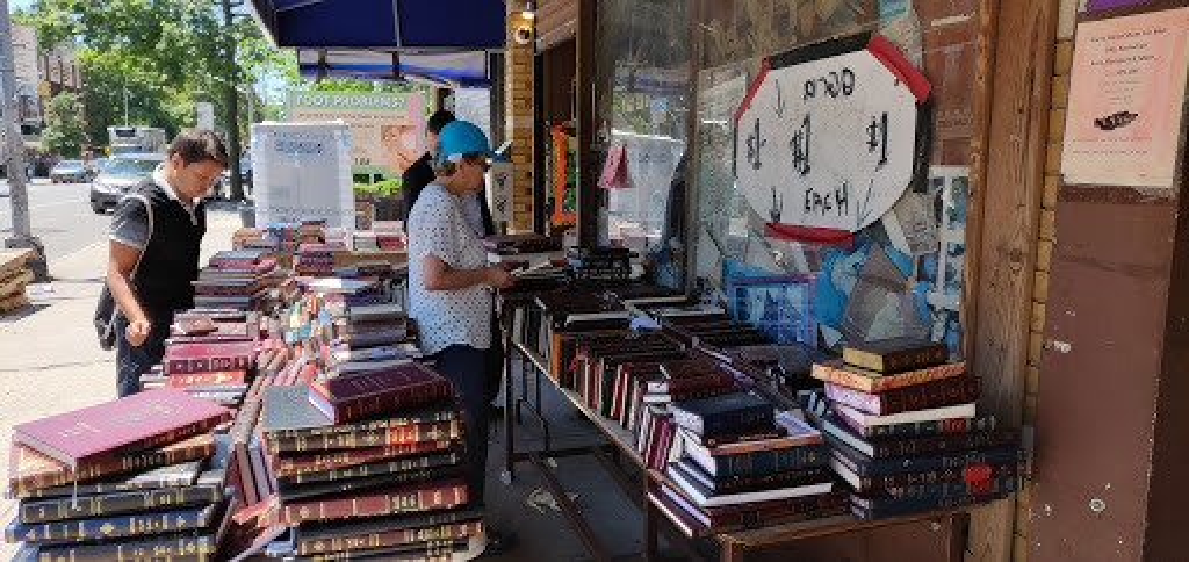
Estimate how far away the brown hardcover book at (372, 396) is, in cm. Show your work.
Edges: (311, 405), (448, 380)
Physical size ≈ 37.3 cm
Size in the image = √((448 − 311)² + (405 − 380)²) = 139 px
Focal length ≈ 810 px
Distance from the camera = focal length × physical size / size in the image = 810 × 37.3 / 139 = 217.4 cm
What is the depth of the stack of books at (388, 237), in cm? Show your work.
Edges: (374, 235), (405, 235)
Physical size ≈ 30.1 cm
Size in the image = 405 − 374 = 31 px
Distance from the camera = focal length × physical size / size in the image = 810 × 30.1 / 31 = 786.5 cm
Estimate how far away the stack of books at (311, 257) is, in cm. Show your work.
Edges: (294, 259), (334, 259)
Physical size ≈ 33.1 cm
Size in the image = 334 − 294 = 40 px
Distance from the camera = focal length × physical size / size in the image = 810 × 33.1 / 40 = 670.3 cm
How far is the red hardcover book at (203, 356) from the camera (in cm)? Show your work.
Edges: (162, 359), (257, 354)
Physical size ≈ 36.9 cm
Size in the image = √((257 − 162)² + (359 − 354)²) = 95 px
Distance from the camera = focal length × physical size / size in the image = 810 × 36.9 / 95 = 314.6 cm
